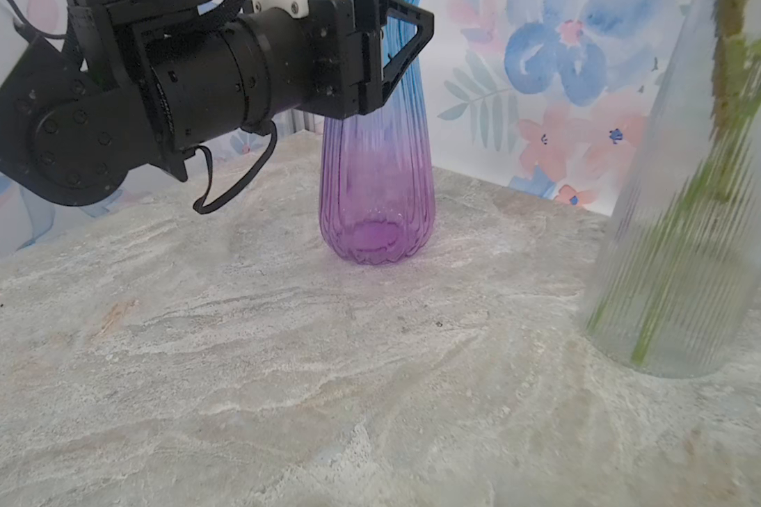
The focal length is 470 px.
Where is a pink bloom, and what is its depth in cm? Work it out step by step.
Position in the image: (554, 138)
Endpoints: (519, 131), (574, 146)
Size in the image = sqrt((574 - 519)**2 + (146 - 131)**2) = 57 px
Actual size ~ 5.7 cm
Depth = focal length * actual size / size in the image = 470 * 5.7 / 57 = 47.0 cm
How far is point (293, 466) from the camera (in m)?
0.272
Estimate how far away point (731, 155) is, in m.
0.244
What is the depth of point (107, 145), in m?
0.228
